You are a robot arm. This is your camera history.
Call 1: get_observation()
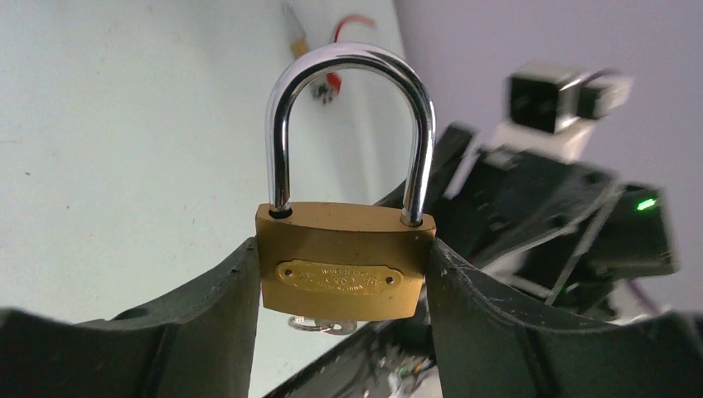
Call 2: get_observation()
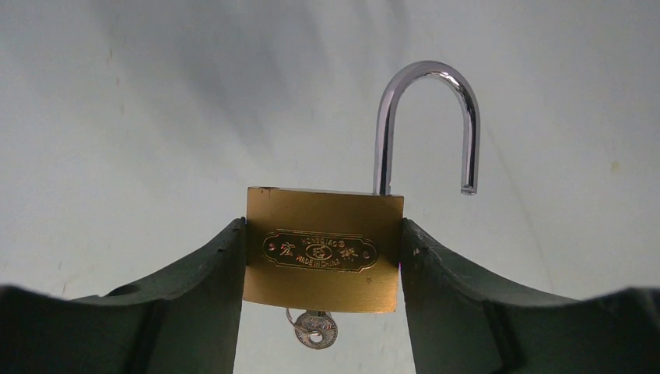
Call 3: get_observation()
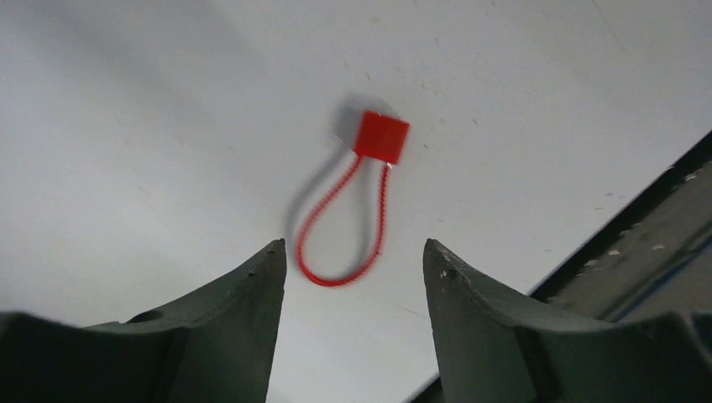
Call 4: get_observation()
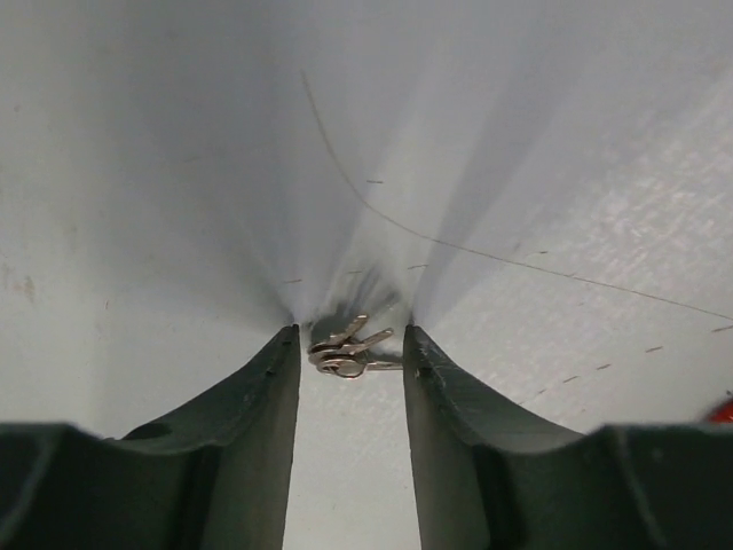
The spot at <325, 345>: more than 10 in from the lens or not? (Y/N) N
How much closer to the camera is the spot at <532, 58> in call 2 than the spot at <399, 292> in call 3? 3.4 in
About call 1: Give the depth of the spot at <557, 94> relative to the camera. 9.0 in
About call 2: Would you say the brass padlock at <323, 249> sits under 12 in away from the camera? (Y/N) Y
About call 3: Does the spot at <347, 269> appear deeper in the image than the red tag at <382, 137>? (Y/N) Y
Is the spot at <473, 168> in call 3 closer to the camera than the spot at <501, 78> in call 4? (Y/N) N
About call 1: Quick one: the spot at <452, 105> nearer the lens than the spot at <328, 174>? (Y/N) N
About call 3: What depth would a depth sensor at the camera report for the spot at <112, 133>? 9.9 in
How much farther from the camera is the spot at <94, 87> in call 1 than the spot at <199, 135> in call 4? 8.7 in
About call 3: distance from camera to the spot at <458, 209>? 11.1 in
